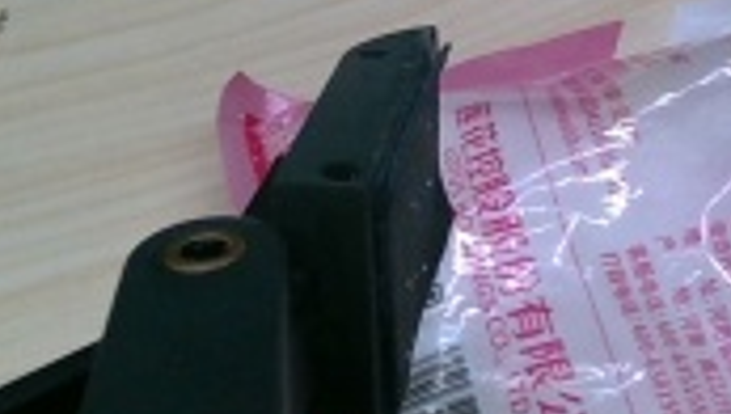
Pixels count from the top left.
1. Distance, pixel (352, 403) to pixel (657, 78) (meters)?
That's roughly 0.12 meters.
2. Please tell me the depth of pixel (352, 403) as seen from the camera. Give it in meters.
Pixel (352, 403) sits about 0.09 meters away.
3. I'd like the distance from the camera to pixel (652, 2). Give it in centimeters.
Maybe 26 centimeters.
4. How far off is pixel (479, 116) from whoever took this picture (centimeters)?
That's 20 centimeters.
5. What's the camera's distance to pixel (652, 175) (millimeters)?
175 millimeters.
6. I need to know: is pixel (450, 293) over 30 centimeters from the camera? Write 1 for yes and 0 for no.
0
